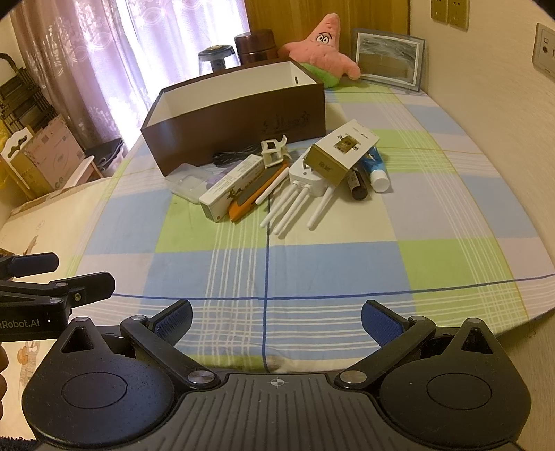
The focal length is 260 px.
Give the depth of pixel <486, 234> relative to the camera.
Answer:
30.1 cm
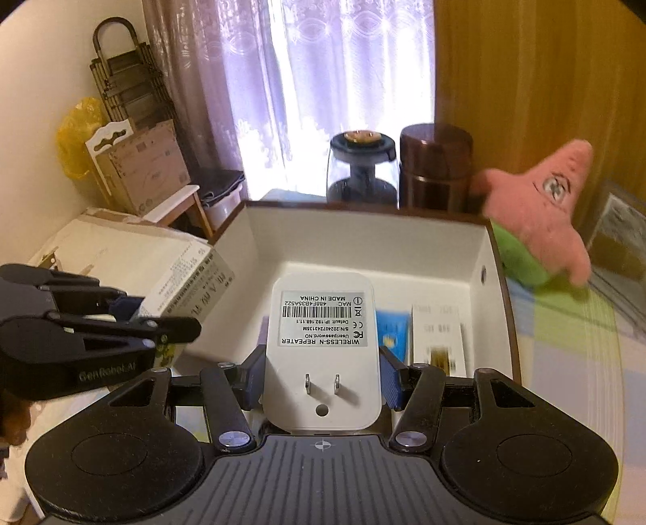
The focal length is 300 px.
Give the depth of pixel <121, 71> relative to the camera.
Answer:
129.8 cm
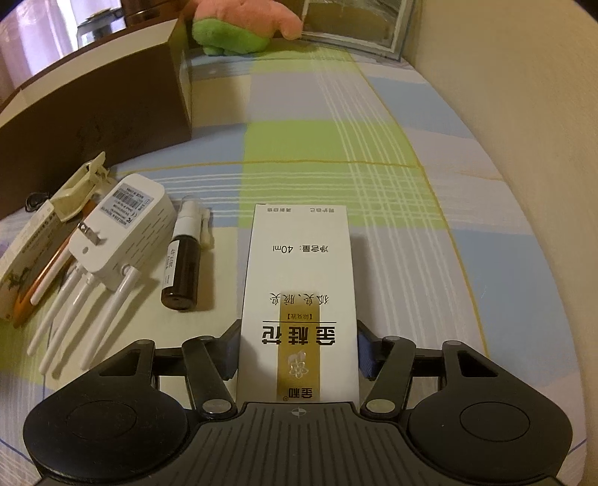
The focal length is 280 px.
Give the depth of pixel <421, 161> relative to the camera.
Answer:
26.0 cm
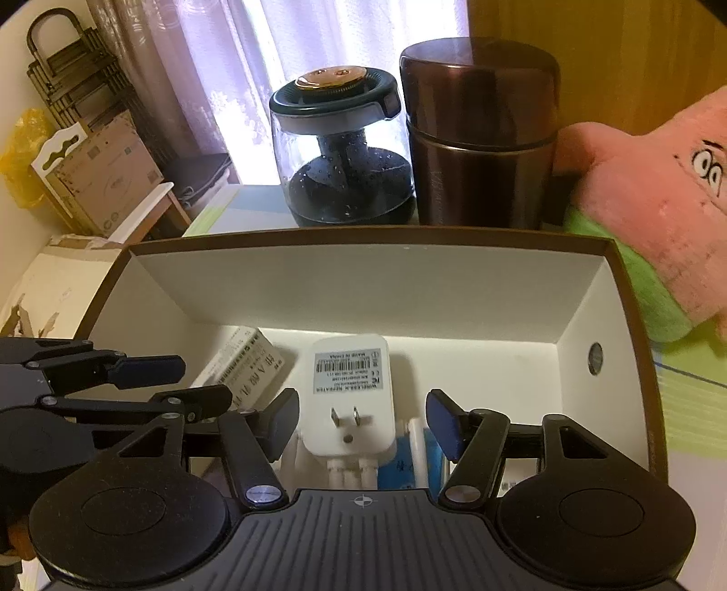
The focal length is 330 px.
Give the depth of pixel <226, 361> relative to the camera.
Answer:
23.7 cm
